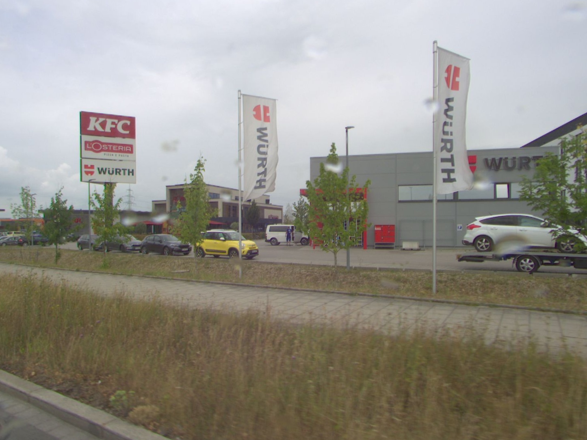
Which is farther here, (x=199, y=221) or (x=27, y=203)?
(x=27, y=203)

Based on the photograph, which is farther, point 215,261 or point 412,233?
point 412,233

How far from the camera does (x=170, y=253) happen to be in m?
25.6

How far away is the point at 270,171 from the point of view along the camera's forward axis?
15.2 meters

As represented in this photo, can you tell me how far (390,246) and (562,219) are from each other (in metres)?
18.0

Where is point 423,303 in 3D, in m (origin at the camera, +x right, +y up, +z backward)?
(2.33, -1.45, -7.32)

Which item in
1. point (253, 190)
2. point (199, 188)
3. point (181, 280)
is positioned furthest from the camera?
point (199, 188)

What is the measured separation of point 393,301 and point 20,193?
3271cm

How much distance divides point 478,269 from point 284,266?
845 centimetres

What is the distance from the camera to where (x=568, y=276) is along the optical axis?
14.1 m

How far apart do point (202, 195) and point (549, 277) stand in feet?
43.7

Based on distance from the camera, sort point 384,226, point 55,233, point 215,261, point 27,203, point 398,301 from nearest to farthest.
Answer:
1. point 398,301
2. point 215,261
3. point 55,233
4. point 384,226
5. point 27,203

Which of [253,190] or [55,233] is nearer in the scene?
[253,190]

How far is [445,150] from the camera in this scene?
1195 centimetres

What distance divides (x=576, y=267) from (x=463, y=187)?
6.04 metres

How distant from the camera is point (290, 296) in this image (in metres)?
8.28

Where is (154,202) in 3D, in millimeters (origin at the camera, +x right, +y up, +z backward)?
(-26230, 3187, -73729)

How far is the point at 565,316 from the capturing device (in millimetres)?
6336

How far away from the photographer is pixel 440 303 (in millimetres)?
7254

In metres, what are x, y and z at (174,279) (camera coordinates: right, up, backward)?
(-3.36, -1.61, -10.97)

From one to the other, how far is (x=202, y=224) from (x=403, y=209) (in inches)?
671

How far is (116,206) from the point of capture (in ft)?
74.5

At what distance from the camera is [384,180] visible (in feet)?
97.0
